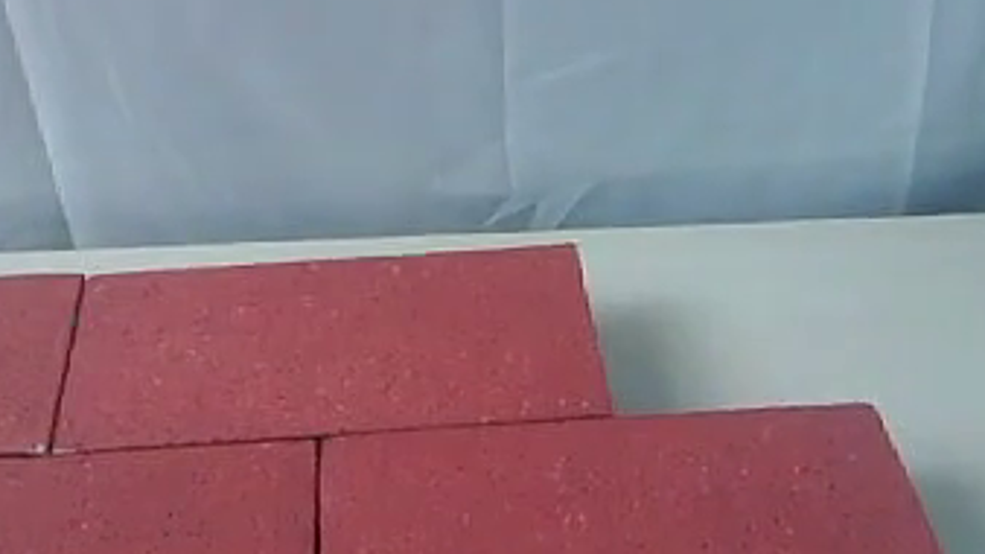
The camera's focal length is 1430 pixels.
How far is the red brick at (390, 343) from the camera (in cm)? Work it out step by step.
Real size ~ 23.1 cm
Edges: (75, 364), (592, 331)
Apparent size = sqrt((592 - 75)**2 + (364 - 331)**2) = 518 px
Distance = focal length * real size / apparent size = 1430 * 23.1 / 518 = 63.8 cm
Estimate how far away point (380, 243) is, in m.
0.792
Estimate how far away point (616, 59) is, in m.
0.737
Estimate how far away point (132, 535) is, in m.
0.566
